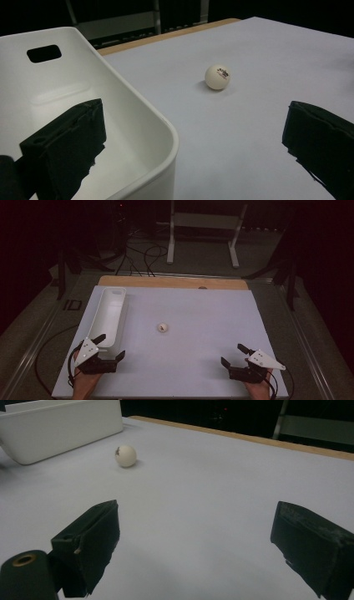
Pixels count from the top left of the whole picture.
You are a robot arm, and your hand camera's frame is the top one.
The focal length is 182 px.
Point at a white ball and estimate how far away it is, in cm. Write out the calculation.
Pixel: (217, 77)
Edge pixels: (217, 64), (217, 90)
Apparent span = 90 - 64 = 26 px
Actual span ≈ 4.0 cm
Depth = focal length * actual span / apparent span = 182 * 4.0 / 26 = 28.0 cm
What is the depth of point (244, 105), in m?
0.27
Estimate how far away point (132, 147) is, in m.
0.20
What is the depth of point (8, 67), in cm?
23.5
